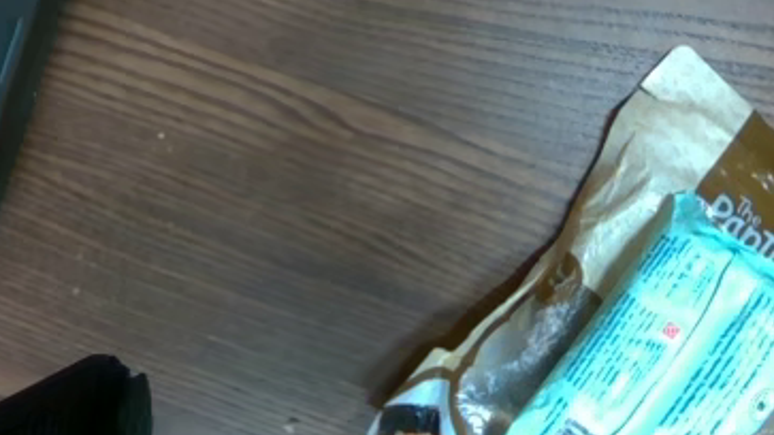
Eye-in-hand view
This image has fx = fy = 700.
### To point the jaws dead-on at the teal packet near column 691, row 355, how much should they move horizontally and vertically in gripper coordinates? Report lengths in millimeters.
82 millimeters right, then 105 millimeters down

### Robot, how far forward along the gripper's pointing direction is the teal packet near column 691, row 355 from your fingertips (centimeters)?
12.3 centimeters

